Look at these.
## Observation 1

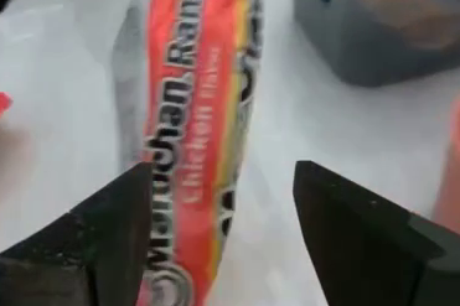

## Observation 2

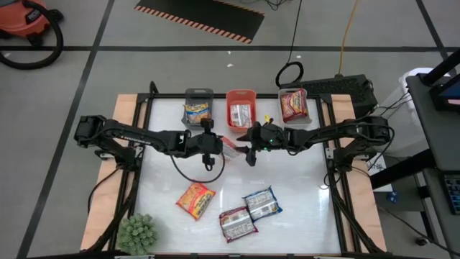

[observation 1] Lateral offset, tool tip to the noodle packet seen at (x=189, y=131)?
For the noodle packet seen at (x=189, y=131): 0.9 cm to the left.
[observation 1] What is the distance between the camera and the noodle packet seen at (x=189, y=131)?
Roughly 11.7 cm from the viewpoint.
